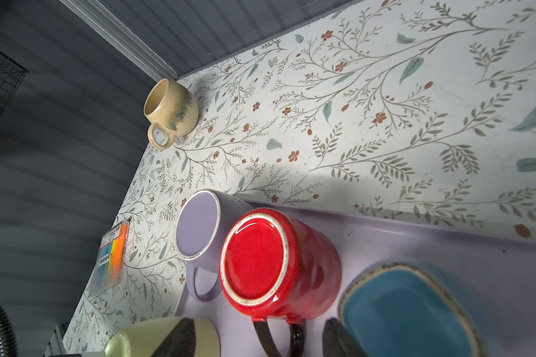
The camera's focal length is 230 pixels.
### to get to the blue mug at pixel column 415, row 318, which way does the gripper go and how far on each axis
6.8 cm to the right, then 0.0 cm up, then 0.4 cm forward.

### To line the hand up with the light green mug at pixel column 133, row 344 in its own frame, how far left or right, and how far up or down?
11.6 cm to the left, then 12.4 cm down.

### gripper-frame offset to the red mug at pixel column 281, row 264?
1.8 cm to the right, then 2.7 cm down, then 6.7 cm forward.

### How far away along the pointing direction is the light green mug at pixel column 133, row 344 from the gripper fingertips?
7.5 cm.

